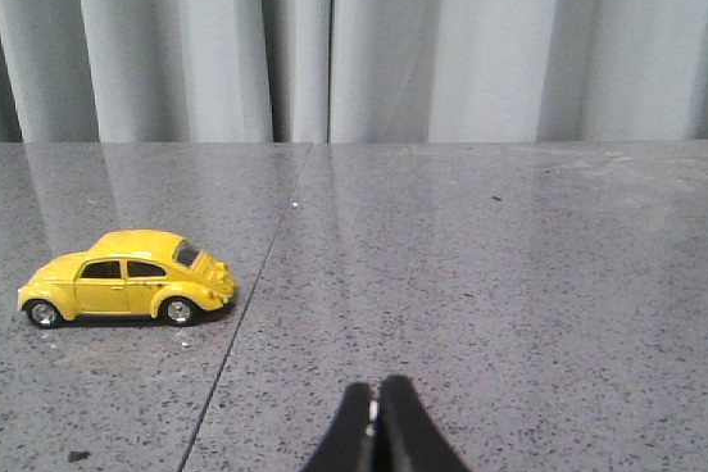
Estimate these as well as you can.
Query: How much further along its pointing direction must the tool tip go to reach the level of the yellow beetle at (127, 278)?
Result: 7.7in.
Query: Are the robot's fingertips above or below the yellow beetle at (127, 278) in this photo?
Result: Below.
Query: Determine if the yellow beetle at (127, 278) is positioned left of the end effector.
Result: Yes.
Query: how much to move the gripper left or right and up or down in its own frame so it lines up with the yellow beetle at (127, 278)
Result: 5.0in left, 2.1in down.
